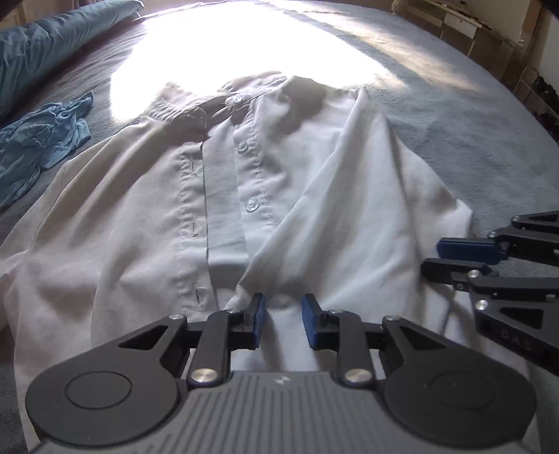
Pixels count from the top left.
If you measured straight from point (234, 197) to the white button-up shirt at pixel (196, 181) with a ruler, what would you get?
a: 2.9 inches b: 1.5 inches c: 5.3 inches d: 0.8 inches

b: 1.5 inches

I'm trying to figure out how much farther back point (243, 197) is than point (139, 335). Any idea?
a: 1.7 inches b: 2.9 inches c: 1.0 inches d: 4.8 inches

d: 4.8 inches

How far is it from point (437, 158) over to point (139, 335)?
a: 3.8 inches b: 6.8 inches c: 12.0 inches d: 21.2 inches

c: 12.0 inches

I'd like to know which is nearer the camera: point (410, 251) or the white button-up shirt at pixel (196, 181).
a: point (410, 251) b: the white button-up shirt at pixel (196, 181)

a: point (410, 251)

For this image, is point (234, 197) less than 6 inches away from the camera?
a: No b: Yes

a: No

Give me the range from the camera to point (437, 158).
a: 9.5 inches b: 54.6 inches c: 30.5 inches d: 17.0 inches

a: 9.5 inches

Figure out whether point (186, 261) or point (321, 379) is nearer the camera.
a: point (186, 261) b: point (321, 379)

b: point (321, 379)

